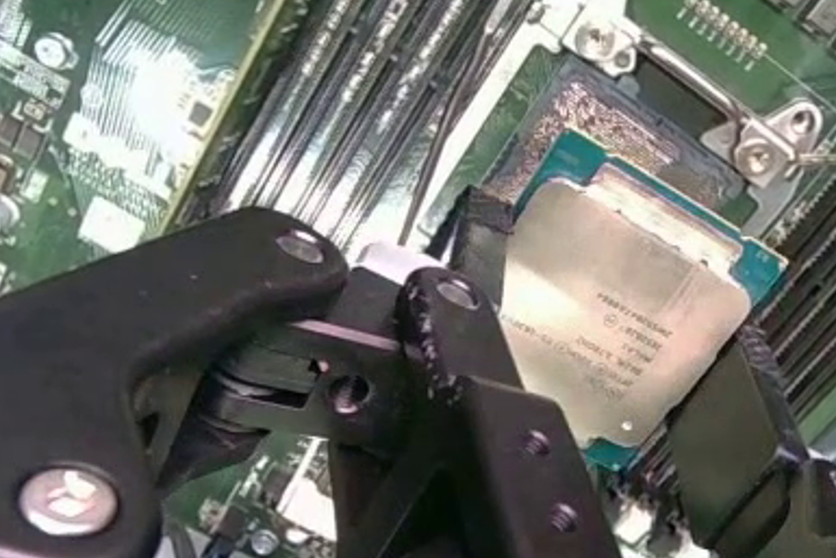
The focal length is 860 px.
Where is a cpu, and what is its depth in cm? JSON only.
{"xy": [628, 296], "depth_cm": 14.8}
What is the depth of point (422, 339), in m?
0.103
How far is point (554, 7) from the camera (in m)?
0.189
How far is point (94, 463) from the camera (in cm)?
6.6
